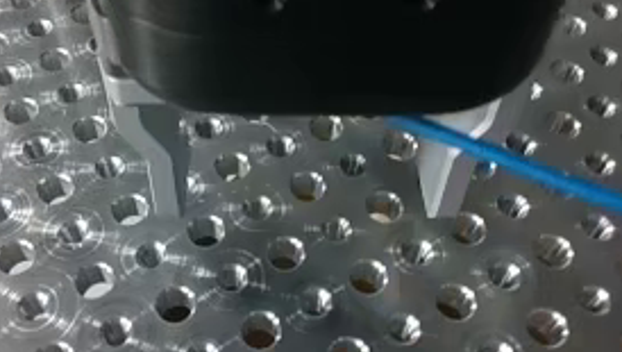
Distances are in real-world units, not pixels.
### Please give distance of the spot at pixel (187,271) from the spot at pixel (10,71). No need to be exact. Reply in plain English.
About 8 cm, straight-line.

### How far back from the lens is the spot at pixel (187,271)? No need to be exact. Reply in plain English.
Approximately 16 cm.

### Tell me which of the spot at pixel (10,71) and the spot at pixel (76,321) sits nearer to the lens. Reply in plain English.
That's the spot at pixel (76,321).

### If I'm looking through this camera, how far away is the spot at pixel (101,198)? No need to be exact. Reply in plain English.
17 cm or so.

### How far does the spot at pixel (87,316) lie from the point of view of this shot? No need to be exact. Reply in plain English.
Depth: 15 cm.

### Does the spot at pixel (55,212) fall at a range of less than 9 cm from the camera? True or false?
false

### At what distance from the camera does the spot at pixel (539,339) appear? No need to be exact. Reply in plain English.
Its depth is about 16 cm.

